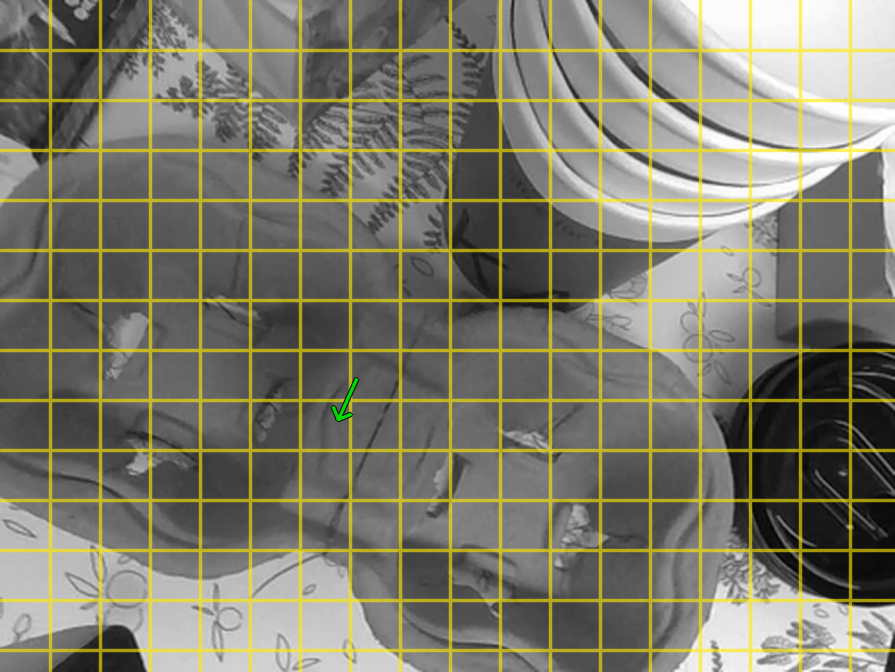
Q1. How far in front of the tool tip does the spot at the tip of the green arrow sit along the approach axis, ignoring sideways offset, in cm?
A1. Approximately 10.4 cm.

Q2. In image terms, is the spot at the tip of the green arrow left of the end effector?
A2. Yes.

